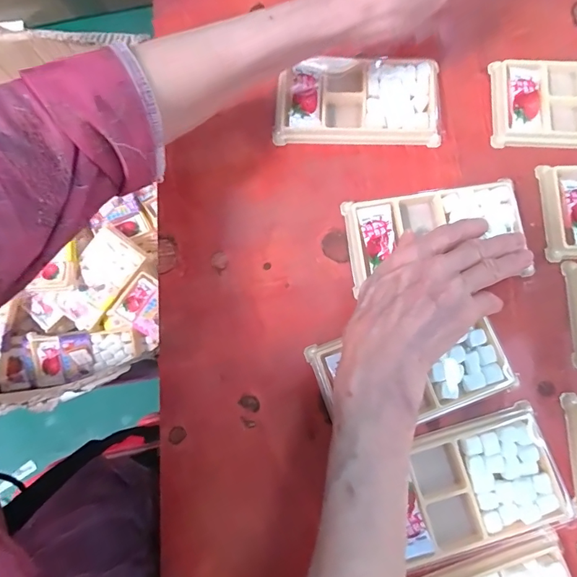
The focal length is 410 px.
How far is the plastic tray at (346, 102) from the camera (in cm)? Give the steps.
Endpoints: (276, 100), (438, 102)
Actual size ≈ 13.6 cm
Size in pixels = √((438 − 276)² + (102 − 100)²) = 162 px
Distance = focal length × actual size / size in pixels = 410 × 13.6 / 162 = 34.4 cm
